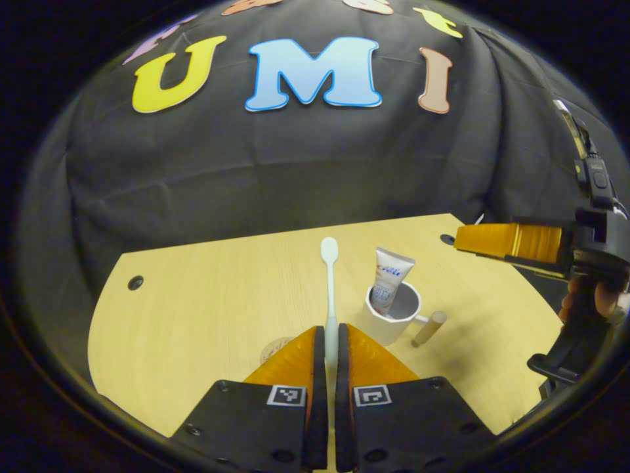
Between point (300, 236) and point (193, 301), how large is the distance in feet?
1.063

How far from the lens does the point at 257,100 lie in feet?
1.431

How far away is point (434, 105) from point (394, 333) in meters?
0.673

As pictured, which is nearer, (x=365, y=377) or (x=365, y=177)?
(x=365, y=377)

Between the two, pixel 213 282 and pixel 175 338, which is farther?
pixel 213 282

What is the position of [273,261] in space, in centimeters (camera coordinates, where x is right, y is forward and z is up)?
(-9.7, 47.4, -6.5)

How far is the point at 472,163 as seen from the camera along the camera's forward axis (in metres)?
0.570

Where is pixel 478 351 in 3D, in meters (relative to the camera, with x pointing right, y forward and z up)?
(0.298, 0.242, -0.241)

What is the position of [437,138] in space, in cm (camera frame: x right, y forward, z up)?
(37.5, 51.1, 35.6)

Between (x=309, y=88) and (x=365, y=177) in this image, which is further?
(x=365, y=177)

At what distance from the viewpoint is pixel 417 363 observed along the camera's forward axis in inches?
10.00

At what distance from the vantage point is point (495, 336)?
10.06 inches

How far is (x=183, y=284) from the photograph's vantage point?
1.330 ft

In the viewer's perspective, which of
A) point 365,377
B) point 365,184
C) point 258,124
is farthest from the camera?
point 365,184

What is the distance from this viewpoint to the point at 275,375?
0.073 m

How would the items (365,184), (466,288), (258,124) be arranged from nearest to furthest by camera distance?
(466,288) < (258,124) < (365,184)

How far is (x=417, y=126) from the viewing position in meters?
0.487

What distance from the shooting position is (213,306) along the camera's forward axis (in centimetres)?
36.2

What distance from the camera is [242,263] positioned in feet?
1.540

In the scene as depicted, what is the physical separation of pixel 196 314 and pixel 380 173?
629 mm

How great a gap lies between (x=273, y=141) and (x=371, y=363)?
0.599 m

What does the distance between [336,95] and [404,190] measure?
15.63 inches

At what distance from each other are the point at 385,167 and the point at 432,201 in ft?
0.786
